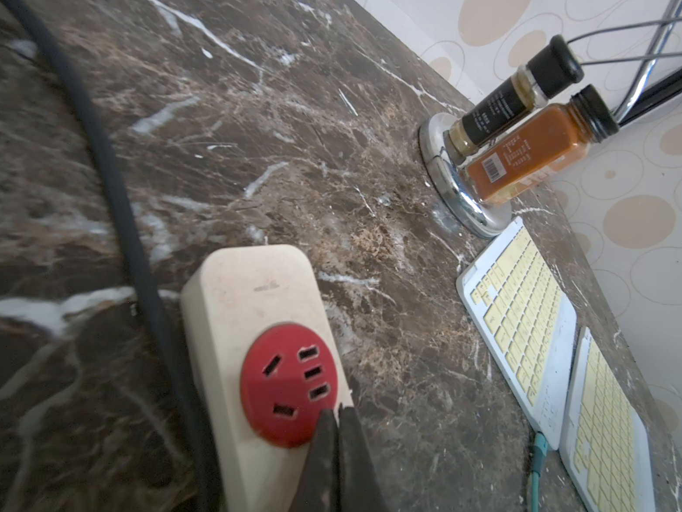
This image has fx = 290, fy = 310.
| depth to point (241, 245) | 140 millimetres |
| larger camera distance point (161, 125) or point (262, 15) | point (262, 15) |
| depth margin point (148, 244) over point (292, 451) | 24 millimetres |
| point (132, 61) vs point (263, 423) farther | point (132, 61) |
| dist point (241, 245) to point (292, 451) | 85 millimetres |
